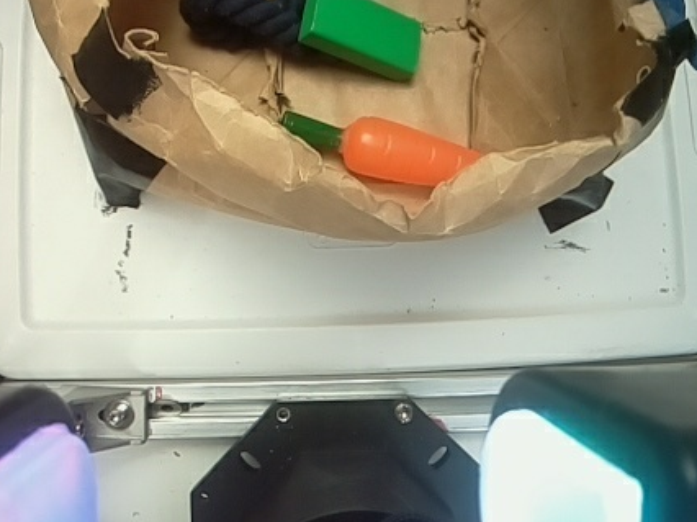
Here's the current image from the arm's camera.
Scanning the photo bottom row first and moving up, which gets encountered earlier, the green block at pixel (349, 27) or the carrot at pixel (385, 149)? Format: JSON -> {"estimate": "the carrot"}
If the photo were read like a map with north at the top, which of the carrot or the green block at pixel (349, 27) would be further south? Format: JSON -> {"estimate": "the carrot"}
